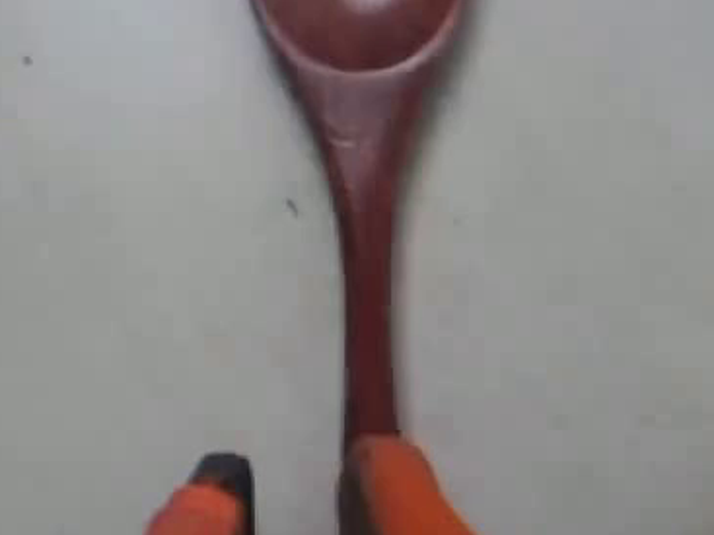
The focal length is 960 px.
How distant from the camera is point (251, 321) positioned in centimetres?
16.5

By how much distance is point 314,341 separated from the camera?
16.6 cm

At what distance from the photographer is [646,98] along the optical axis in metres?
0.17

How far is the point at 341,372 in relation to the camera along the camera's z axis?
16.5 cm

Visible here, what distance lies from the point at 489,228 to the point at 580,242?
0.051 feet

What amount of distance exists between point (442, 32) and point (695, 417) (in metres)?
0.08

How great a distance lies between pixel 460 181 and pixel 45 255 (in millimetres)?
73

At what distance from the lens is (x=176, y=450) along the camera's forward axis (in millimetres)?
164

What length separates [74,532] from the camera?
0.16 m

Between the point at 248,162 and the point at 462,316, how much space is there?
4.6cm

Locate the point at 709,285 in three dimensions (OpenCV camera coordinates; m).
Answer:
(0.059, 0.003, 0.168)

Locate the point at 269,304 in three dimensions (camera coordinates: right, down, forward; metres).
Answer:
(-0.015, 0.006, 0.166)

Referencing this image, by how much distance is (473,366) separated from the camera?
0.545 ft

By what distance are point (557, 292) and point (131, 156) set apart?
77mm

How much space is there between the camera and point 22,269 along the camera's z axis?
6.46 inches

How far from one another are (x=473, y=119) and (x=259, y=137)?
37 millimetres

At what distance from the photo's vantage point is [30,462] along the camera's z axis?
162 millimetres

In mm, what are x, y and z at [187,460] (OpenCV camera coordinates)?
(-29, 33, 164)
